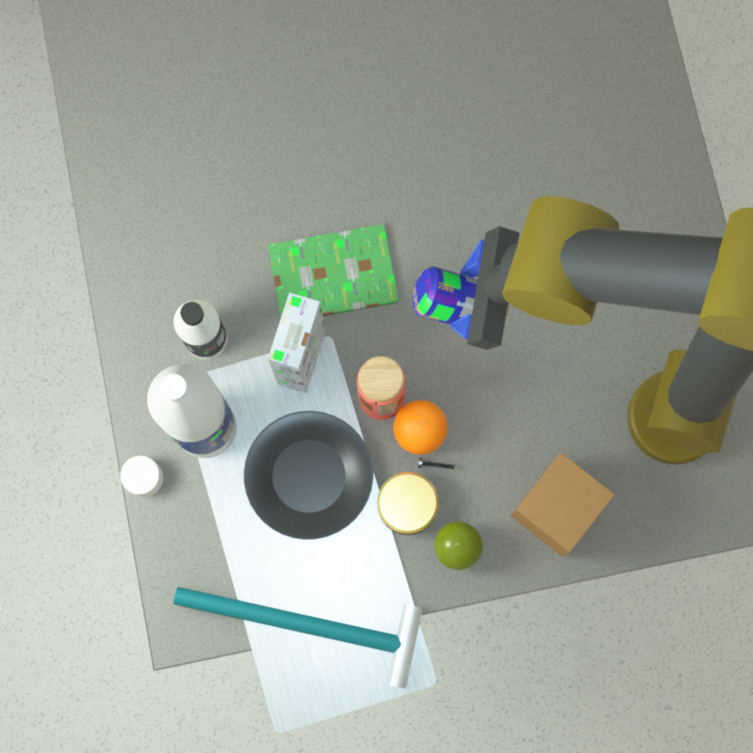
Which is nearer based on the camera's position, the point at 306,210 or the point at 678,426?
the point at 678,426

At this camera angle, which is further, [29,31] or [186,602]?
[29,31]

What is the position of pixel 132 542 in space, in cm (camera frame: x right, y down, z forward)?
(-33.9, 23.1, 196.3)

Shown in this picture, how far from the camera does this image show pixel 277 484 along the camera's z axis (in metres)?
1.971

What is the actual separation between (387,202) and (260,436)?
1.281ft

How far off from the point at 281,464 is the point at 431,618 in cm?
98.9

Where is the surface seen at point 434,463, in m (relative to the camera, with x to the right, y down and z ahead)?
(0.082, 0.122, 1.972)

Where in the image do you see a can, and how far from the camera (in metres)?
(407, 503), 1.934 metres

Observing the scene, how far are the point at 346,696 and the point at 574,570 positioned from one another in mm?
358

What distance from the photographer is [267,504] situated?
1.958 meters

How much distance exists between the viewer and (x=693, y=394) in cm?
167.4

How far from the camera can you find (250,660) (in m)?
2.847

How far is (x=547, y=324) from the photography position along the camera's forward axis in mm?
2020

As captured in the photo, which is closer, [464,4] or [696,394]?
[696,394]

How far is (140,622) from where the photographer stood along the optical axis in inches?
112.69

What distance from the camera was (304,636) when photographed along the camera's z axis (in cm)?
193.4

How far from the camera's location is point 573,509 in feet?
6.165

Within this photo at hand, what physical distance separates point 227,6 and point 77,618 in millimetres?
1344
